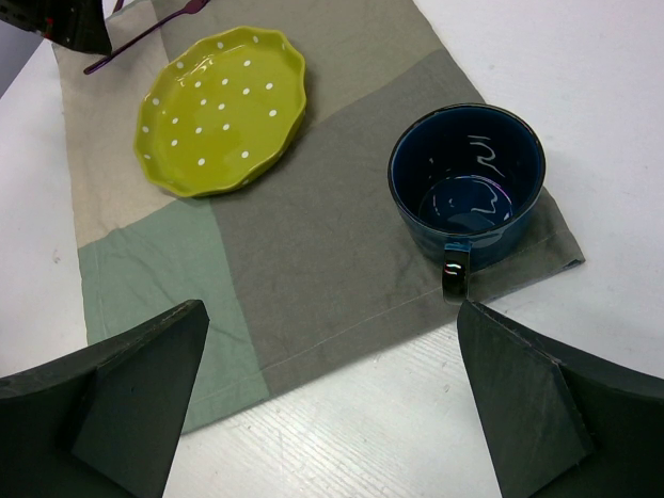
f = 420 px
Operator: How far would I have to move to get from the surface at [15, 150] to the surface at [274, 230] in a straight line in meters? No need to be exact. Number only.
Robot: 0.41
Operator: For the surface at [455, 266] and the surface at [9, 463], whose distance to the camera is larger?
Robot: surface at [455, 266]
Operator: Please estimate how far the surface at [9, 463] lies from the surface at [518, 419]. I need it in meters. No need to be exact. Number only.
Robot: 0.10
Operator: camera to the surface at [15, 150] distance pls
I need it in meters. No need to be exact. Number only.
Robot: 0.53
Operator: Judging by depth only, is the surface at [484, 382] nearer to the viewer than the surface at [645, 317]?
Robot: yes
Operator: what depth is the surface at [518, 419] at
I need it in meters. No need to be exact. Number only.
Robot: 0.10
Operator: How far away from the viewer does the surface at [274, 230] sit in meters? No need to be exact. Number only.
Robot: 0.37
